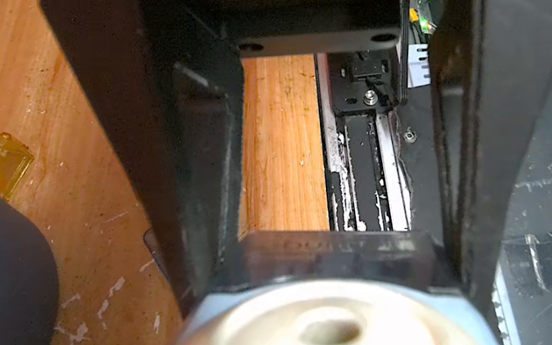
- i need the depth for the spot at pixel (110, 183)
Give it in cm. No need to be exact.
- 41 cm
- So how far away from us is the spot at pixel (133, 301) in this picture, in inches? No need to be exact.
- 14 in
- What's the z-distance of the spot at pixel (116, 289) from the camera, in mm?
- 370 mm
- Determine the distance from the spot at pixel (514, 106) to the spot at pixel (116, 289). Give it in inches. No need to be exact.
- 14 in
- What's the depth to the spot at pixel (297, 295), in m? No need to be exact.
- 0.08 m
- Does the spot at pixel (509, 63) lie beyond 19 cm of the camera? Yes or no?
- no
